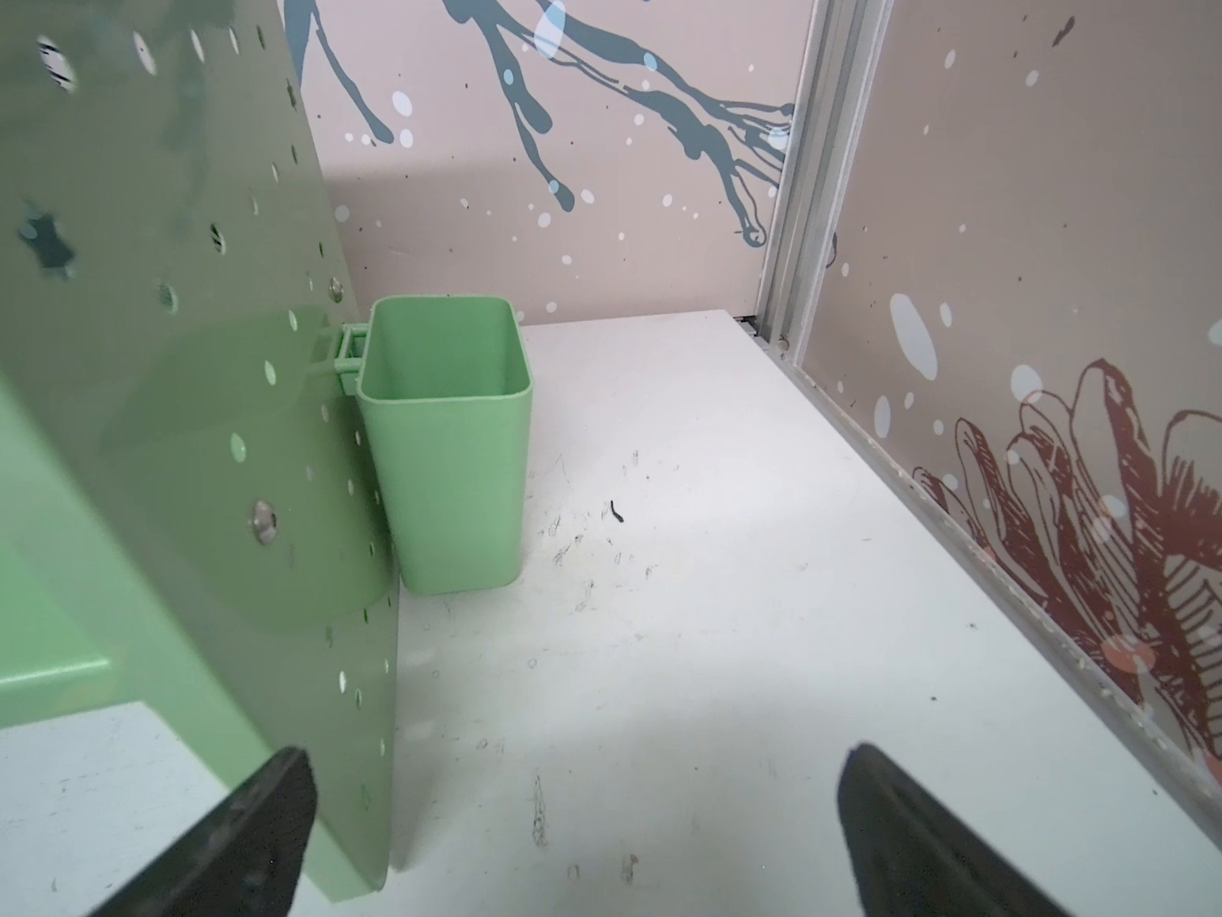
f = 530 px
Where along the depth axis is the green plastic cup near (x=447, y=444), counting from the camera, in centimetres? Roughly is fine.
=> About 19 centimetres.
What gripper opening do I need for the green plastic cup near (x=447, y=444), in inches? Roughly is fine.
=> Something like 2 inches.
